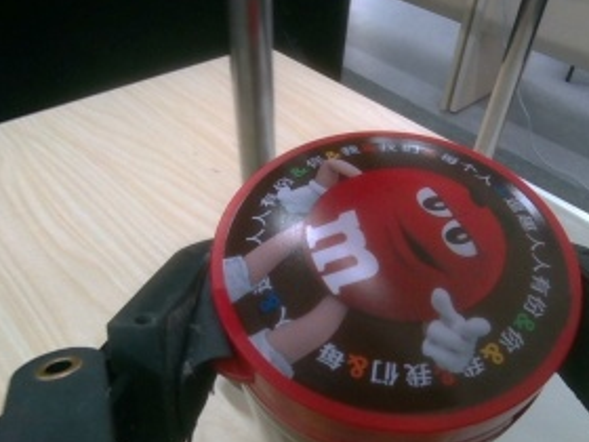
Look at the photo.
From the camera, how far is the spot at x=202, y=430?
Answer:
24.4 centimetres
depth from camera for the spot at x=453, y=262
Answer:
7.7 centimetres
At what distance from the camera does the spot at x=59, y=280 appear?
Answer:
31.8 centimetres
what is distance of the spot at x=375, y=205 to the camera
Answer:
8.5 centimetres
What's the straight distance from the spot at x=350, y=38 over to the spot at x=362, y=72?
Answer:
33.0 centimetres
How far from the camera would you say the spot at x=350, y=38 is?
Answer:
208.5 centimetres
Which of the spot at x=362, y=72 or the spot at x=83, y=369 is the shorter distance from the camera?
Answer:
the spot at x=83, y=369
